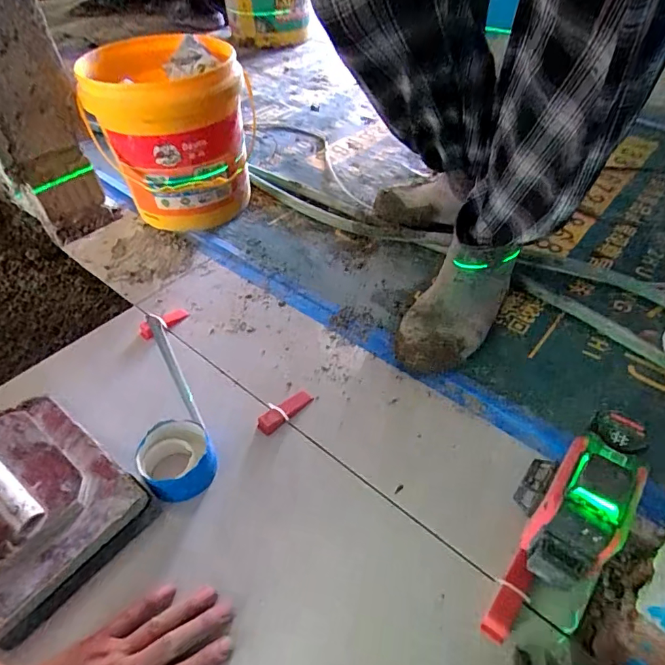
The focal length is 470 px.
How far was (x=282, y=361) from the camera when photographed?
2.029 feet

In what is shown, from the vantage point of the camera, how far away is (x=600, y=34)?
364mm

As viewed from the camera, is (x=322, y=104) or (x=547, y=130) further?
(x=322, y=104)

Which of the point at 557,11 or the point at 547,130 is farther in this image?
the point at 547,130

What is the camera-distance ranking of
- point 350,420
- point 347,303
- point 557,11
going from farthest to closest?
point 347,303, point 350,420, point 557,11

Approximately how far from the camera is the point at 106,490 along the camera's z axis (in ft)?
1.504

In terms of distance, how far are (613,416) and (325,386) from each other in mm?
315

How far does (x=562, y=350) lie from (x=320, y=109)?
866 mm

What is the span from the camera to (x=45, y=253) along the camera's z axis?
800mm

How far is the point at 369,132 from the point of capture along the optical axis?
3.569 feet

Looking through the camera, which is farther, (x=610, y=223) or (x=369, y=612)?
(x=610, y=223)

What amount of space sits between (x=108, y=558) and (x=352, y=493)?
24.3 cm

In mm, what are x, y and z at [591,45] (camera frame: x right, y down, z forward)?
(209, -231, 376)

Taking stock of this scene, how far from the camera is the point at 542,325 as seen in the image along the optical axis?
0.648 metres

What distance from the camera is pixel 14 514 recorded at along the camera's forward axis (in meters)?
0.414

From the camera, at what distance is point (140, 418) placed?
576 millimetres

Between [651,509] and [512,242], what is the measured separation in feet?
1.030

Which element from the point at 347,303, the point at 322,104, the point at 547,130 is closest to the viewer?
the point at 547,130

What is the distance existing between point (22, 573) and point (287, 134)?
957 millimetres

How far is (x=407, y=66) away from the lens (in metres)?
0.468

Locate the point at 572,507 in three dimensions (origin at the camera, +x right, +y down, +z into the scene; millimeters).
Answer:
(194, 141, 369)

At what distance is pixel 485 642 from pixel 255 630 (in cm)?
19.8

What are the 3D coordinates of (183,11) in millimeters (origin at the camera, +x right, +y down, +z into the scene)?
(-494, -1066, 1584)
